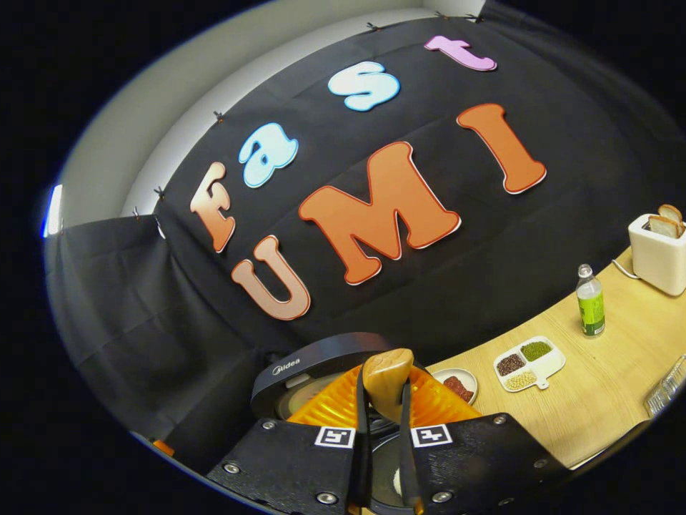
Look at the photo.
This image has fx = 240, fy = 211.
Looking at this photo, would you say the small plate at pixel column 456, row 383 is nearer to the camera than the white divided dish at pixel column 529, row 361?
No.

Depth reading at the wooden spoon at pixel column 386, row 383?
4.0 in.

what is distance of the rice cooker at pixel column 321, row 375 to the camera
7.3 in.

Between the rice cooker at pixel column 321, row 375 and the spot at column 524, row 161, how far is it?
27.2 in.

